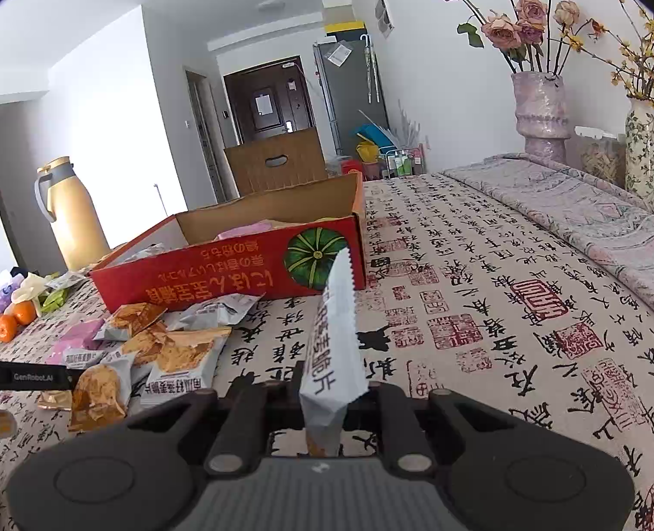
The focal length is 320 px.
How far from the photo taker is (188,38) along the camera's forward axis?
116.25 inches

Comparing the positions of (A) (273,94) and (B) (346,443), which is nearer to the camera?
(B) (346,443)

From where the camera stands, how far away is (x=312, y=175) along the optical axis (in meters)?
1.27

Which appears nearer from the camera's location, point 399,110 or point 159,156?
point 399,110

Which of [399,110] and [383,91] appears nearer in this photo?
[399,110]

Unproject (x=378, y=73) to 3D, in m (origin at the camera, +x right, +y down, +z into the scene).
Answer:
(0.484, -1.823, 2.621)

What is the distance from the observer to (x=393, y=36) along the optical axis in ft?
5.88

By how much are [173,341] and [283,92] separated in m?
4.74

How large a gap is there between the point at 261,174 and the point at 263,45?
388.8 centimetres

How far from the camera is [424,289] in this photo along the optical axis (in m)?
0.26

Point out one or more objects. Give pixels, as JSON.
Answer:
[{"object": "packet held edge-up", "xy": [336, 349]}]

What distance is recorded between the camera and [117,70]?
2.09 meters

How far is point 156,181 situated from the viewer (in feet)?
8.44

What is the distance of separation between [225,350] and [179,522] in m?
0.21

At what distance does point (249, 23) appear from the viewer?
10.892 feet

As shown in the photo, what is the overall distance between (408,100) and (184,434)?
232.9 centimetres

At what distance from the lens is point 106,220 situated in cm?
267.6

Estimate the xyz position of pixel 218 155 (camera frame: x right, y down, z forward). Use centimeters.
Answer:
(-135.6, -140.4, 373.9)
